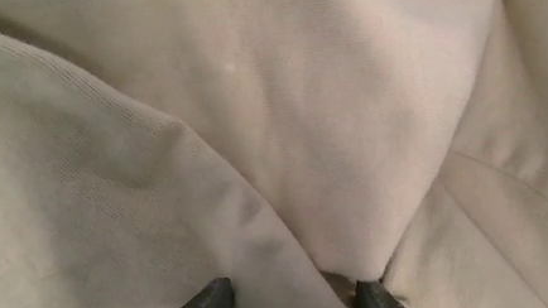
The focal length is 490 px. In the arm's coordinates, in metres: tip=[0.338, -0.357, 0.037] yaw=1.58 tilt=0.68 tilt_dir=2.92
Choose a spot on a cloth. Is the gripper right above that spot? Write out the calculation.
Cloth: at (306, 153)
Spot straight below the gripper: (288, 284)
Gap right in the image ≈ 0.005 m
Gap up in the image ≈ 0.039 m
Image right, in the arm's axes = (cos(yaw), sin(yaw)) = (cos(1.58), sin(1.58)) = (-0.009, 1.000)
Image up, in the arm's axes = (-sin(yaw), cos(yaw)) = (-1.000, -0.009)
Move = gap right · image right + gap up · image up = 0.005 · (-0.009, 1.000) + 0.039 · (-1.000, -0.009) = (-0.039, 0.005) m
Target = tip + move = (0.338, -0.357) + (-0.039, 0.005) = (0.299, -0.352) m
Distance to move = √((-0.039)² + 0.005²) = 0.039 m
Lined up (within 0.02 m)? 0.039 ≥ 0.02, so no
